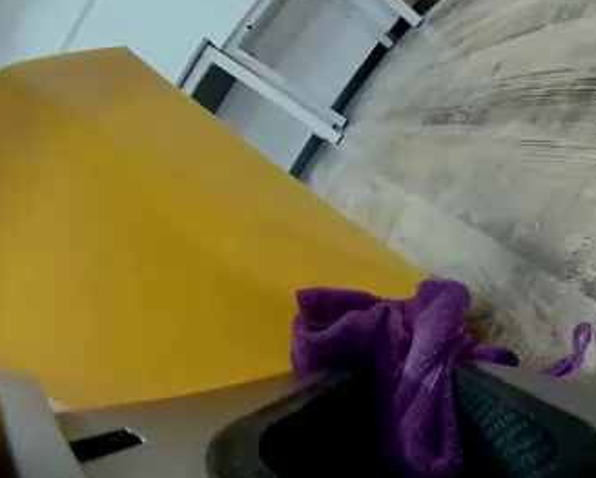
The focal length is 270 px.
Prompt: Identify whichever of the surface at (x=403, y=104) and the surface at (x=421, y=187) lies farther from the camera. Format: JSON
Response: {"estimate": "surface at (x=403, y=104)"}

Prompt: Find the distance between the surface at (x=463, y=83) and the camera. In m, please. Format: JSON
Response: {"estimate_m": 0.360}

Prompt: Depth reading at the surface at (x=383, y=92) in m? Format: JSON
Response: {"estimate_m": 0.948}

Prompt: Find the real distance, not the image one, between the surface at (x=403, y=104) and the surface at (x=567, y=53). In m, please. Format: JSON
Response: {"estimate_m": 0.475}

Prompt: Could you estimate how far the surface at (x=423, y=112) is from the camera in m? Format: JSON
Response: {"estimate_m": 0.461}

